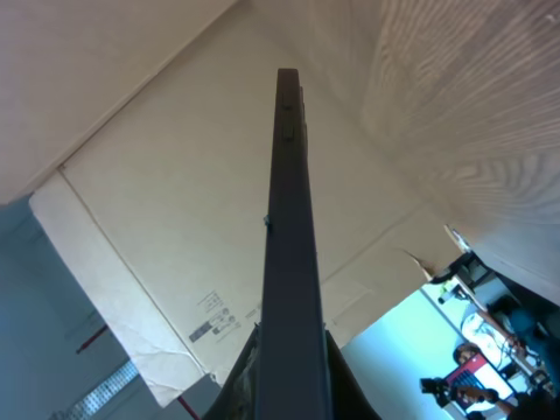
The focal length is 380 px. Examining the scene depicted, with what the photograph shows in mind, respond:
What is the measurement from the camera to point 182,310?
956 mm

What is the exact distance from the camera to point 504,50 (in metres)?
0.202

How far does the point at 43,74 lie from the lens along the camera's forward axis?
67.7 centimetres

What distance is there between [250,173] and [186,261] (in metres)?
0.273

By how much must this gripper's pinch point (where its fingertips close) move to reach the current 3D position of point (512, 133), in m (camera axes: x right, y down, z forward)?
(0.163, -0.090, 0.167)

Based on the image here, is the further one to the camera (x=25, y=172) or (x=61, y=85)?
(x=25, y=172)

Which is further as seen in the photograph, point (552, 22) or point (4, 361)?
point (4, 361)

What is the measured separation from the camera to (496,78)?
0.228 meters

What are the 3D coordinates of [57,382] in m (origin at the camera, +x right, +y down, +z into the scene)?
(-1.365, 1.062, 2.407)

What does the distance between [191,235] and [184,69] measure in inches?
15.90

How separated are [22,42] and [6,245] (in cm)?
259.3

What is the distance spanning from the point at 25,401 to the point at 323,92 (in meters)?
2.473

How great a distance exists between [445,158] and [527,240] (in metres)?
0.135

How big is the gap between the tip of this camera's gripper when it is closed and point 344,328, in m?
0.892

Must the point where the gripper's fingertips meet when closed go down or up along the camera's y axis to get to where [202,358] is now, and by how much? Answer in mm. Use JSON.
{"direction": "down", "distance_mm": 337}

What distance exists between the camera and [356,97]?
588mm

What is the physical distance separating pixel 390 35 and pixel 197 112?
2.282 ft

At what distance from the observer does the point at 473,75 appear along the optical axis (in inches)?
9.76

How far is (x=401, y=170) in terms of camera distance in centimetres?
80.5

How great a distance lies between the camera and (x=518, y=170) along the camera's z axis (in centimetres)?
29.9

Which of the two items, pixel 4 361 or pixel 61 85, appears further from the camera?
pixel 4 361

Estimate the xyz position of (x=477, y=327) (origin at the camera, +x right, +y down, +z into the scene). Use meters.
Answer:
(1.953, 1.157, 3.602)

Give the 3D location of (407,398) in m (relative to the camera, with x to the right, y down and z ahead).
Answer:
(1.322, 1.945, 3.815)

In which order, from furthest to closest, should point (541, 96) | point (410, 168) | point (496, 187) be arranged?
point (410, 168) → point (496, 187) → point (541, 96)

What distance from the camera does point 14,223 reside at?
2702 millimetres

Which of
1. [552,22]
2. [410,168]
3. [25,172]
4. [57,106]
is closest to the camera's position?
[552,22]

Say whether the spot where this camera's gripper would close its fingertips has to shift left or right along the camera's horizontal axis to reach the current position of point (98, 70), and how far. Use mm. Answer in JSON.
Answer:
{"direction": "left", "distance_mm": 356}
